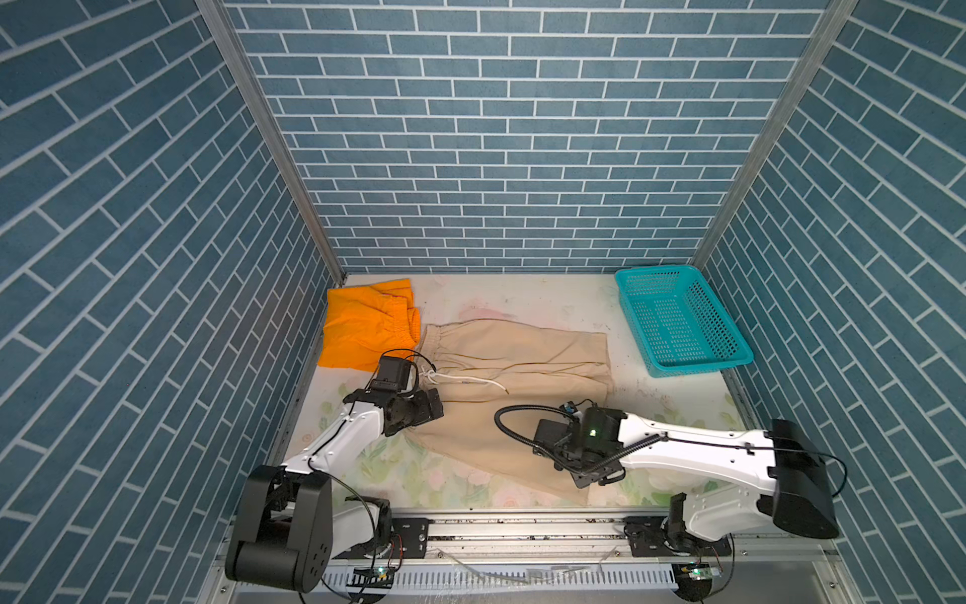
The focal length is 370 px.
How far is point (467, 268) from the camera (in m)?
1.276
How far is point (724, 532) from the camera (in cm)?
58.8
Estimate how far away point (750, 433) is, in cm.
45.8
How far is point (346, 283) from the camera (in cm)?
124.8
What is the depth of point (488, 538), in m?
0.769
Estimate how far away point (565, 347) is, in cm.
104.8
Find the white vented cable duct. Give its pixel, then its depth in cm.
(421, 578), 71.4 cm
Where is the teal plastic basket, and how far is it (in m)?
(678, 329), 1.107 m
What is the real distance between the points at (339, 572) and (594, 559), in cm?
49.9
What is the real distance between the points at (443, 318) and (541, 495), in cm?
56.5
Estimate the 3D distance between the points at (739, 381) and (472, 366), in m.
0.754
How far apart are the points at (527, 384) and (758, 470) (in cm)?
56.8
